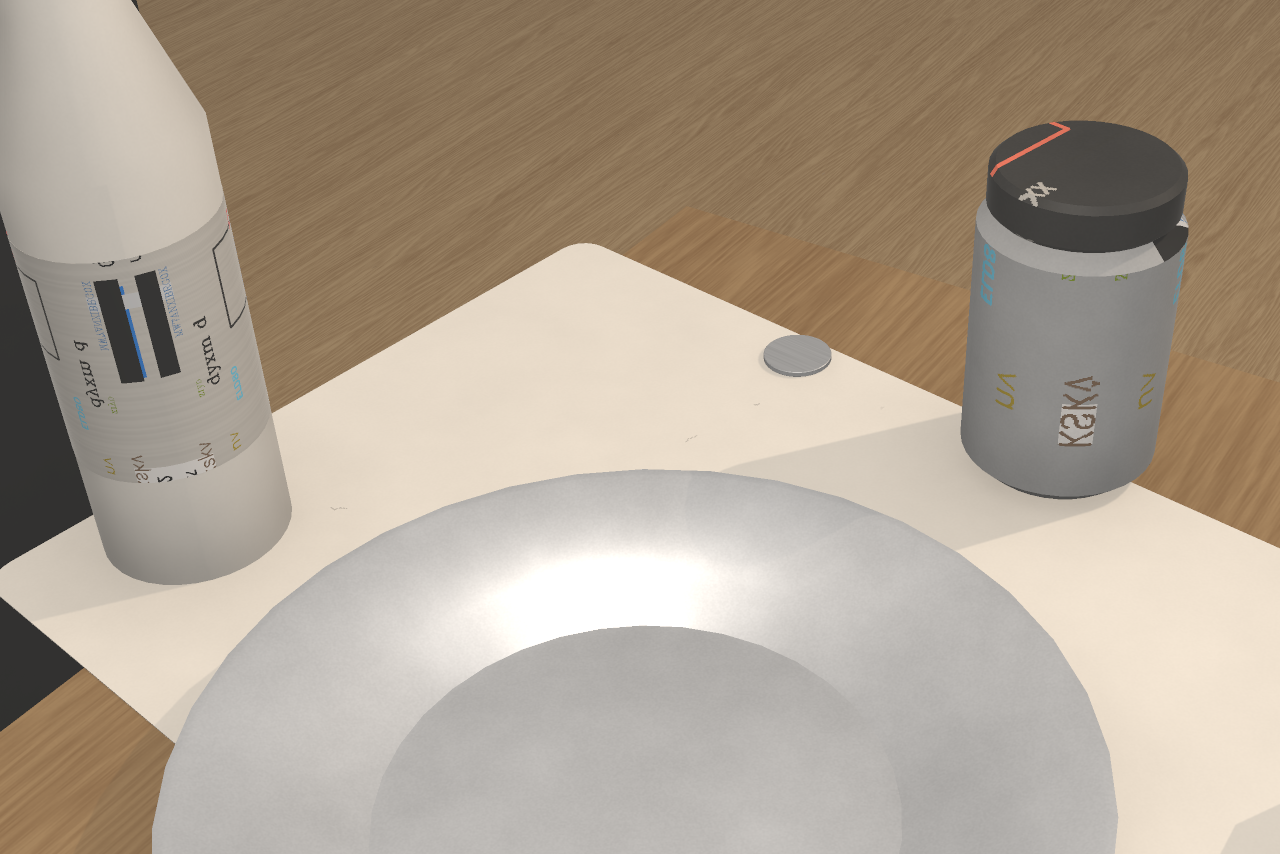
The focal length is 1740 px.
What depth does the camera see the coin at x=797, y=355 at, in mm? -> 614
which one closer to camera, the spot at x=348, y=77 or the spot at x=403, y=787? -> spot at x=403, y=787
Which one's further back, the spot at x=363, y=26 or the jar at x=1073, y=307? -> spot at x=363, y=26
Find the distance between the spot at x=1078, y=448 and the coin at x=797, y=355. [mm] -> 121
